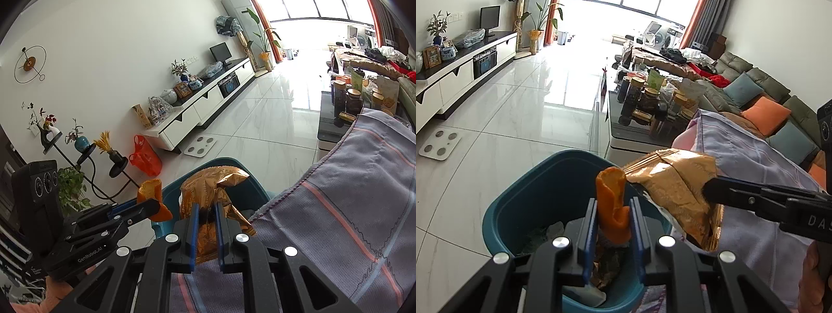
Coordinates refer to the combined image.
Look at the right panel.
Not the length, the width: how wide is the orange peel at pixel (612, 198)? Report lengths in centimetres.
1.6 centimetres
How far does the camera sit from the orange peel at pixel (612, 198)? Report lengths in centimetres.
11.1 centimetres
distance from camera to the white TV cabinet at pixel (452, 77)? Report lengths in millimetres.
1089 millimetres
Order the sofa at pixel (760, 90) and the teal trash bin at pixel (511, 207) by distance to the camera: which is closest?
the teal trash bin
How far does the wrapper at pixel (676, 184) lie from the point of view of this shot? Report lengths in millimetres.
152 millimetres
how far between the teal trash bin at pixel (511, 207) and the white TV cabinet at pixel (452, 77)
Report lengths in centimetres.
158.4 centimetres
